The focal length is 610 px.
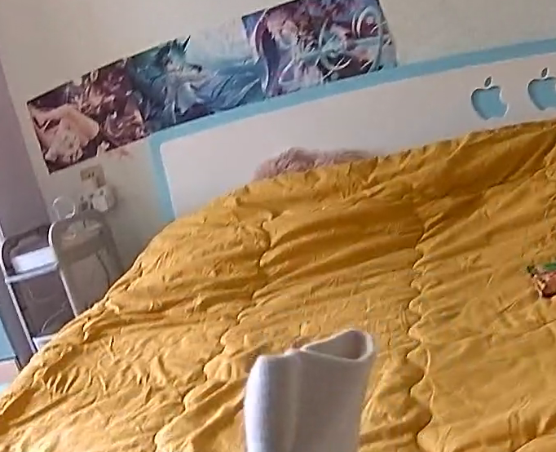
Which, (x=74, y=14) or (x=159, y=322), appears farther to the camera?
(x=74, y=14)

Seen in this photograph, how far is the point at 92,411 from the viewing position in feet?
2.929

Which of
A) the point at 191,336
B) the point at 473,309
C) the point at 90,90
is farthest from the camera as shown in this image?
the point at 90,90

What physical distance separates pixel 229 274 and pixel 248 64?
0.754 meters

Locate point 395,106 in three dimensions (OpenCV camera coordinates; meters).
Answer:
(0.332, -0.346, 1.701)

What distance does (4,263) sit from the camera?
1656 millimetres

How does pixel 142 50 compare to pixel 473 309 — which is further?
pixel 142 50

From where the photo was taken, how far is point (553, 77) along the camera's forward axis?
5.179ft

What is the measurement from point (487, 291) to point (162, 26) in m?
1.339

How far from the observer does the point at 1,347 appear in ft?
5.648

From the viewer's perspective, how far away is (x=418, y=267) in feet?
4.050

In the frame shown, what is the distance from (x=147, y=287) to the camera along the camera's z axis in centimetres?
139.3

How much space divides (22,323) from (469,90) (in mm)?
1451

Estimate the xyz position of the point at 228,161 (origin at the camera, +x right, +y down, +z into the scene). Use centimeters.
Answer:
(-14.7, -19.7, 183.4)

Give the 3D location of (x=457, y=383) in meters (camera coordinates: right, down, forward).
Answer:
(0.219, 0.185, 0.699)

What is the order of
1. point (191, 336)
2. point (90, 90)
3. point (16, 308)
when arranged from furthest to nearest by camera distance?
1. point (90, 90)
2. point (16, 308)
3. point (191, 336)

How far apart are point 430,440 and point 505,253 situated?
2.206ft

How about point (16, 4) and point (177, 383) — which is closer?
point (177, 383)

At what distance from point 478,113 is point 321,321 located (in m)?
0.905

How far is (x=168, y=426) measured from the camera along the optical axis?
0.786m

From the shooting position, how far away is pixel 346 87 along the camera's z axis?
5.673ft

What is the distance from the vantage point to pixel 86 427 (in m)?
0.839

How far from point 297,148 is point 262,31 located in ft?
1.245
